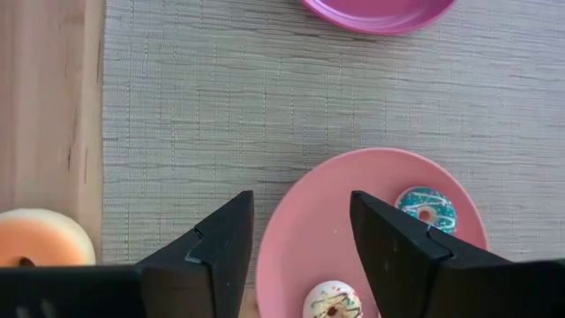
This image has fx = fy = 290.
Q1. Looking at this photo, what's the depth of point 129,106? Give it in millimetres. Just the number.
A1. 229

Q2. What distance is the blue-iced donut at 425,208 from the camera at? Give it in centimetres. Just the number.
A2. 23.5

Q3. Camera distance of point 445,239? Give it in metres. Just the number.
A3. 0.068

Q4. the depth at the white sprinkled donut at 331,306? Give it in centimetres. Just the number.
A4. 21.8

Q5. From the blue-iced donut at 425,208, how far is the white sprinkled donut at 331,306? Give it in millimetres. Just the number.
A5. 110

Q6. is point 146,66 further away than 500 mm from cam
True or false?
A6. False.

